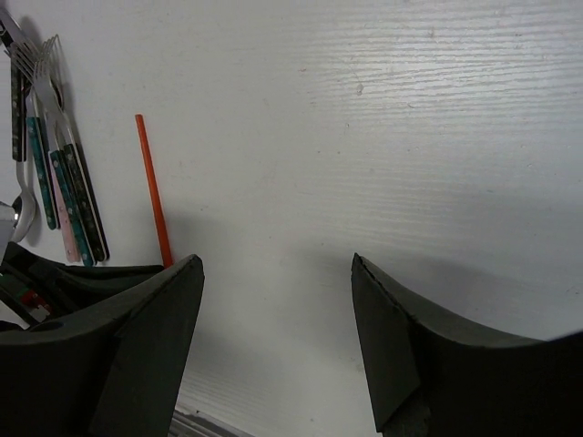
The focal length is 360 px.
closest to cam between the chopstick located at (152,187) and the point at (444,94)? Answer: the point at (444,94)
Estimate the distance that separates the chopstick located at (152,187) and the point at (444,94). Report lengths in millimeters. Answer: 235 millimeters
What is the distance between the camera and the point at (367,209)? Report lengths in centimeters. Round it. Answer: 22 centimeters
